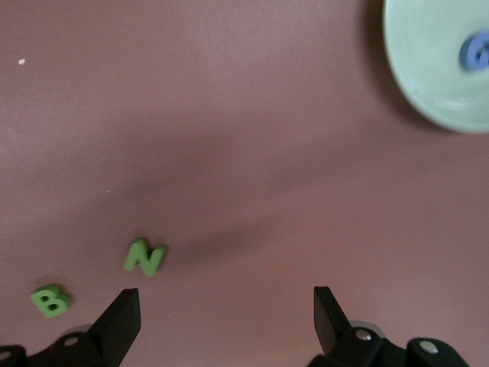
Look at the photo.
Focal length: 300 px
**State whether the fingertips appear to the right or left of the pale green plate at <425, 30> in the image.**
left

**Based on the image, should the gripper go left or right to approach the green letter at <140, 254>?**
left

**Which vertical direction in the frame gets the green letter over to the pale green plate at <425, 30>?**
up

